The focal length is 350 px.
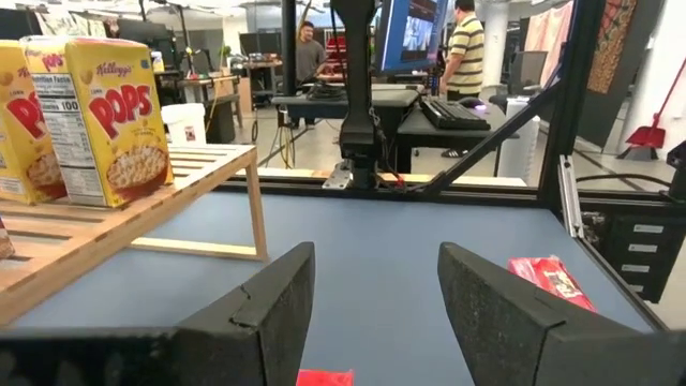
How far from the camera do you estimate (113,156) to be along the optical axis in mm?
263

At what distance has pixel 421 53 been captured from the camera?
3.983ft

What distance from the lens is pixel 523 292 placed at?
0.236ft

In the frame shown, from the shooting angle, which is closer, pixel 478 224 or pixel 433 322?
pixel 433 322

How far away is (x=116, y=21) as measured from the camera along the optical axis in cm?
377.1

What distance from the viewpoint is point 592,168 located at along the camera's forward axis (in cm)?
344.6

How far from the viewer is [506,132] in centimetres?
62.0

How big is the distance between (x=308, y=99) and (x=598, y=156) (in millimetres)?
3825

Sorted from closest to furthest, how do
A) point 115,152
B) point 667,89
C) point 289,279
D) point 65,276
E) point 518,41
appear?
1. point 289,279
2. point 65,276
3. point 115,152
4. point 667,89
5. point 518,41

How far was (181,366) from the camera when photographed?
0.120 feet

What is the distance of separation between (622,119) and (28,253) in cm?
481.4

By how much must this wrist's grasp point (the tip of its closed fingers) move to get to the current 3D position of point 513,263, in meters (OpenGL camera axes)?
(0.123, -0.034, -0.164)

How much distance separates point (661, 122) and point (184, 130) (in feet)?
16.385

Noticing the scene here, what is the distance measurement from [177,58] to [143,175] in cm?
479.9

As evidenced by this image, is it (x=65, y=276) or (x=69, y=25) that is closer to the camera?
(x=65, y=276)

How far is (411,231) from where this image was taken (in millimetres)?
589

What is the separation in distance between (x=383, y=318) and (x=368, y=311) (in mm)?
21

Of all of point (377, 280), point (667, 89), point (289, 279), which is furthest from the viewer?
point (667, 89)

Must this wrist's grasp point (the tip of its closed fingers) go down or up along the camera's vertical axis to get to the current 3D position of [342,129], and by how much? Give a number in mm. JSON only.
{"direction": "up", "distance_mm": 147}

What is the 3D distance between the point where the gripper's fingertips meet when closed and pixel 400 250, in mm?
432

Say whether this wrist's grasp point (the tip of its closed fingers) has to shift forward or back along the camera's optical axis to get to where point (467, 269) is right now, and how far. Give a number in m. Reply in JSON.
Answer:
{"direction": "back", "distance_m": 0.025}

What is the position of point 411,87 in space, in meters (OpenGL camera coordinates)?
(0.267, 0.448, -1.428)

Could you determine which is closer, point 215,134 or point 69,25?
point 69,25

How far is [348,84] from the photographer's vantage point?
62.6cm

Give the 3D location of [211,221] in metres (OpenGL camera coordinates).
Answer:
(-0.245, -0.046, -0.631)

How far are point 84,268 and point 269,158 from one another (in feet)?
12.511

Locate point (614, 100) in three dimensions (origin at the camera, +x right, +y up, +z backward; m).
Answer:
(2.782, 0.995, -3.556)
